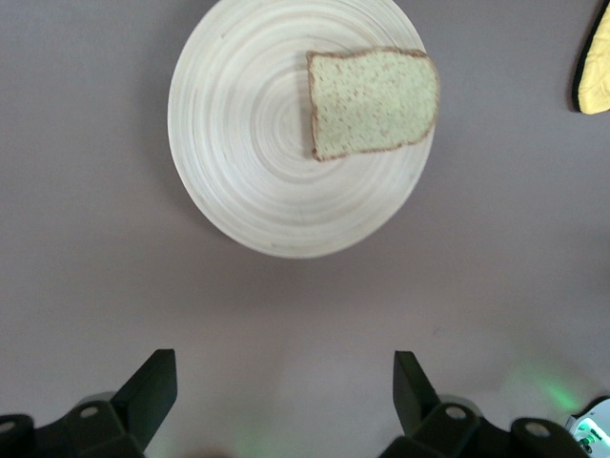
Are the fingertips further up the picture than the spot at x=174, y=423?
yes
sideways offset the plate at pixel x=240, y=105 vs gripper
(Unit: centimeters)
left 6
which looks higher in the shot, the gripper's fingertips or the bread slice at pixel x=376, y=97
the bread slice at pixel x=376, y=97
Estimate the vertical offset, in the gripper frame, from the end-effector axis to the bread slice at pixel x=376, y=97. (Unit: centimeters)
up 19
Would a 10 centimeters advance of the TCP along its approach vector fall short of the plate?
yes
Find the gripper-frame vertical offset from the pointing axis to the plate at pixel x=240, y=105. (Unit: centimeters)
up 18
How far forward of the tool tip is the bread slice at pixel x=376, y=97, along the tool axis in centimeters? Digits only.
26
